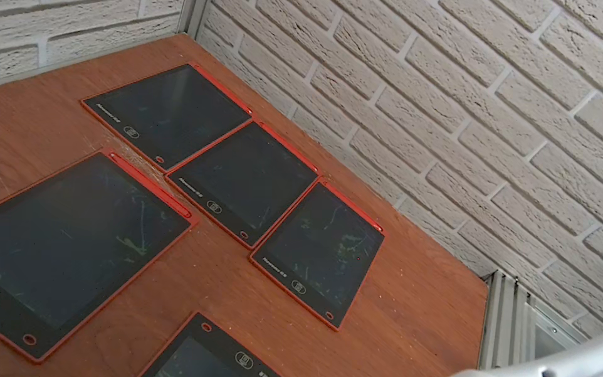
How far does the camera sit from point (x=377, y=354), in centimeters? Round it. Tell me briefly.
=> In camera coordinates, point (x=377, y=354) has a depth of 51 centimeters.
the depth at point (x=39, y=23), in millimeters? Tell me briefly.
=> The depth of point (x=39, y=23) is 565 millimeters.
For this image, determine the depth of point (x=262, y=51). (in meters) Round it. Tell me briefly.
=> The camera sees point (x=262, y=51) at a depth of 0.76 meters.
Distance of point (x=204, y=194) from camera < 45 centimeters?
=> no
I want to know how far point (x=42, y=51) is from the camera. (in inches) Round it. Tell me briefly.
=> The range from the camera to point (x=42, y=51) is 23 inches.
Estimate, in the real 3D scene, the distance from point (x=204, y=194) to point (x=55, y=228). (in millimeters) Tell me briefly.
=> The vector from point (x=204, y=194) to point (x=55, y=228) has a length of 168 millimeters.
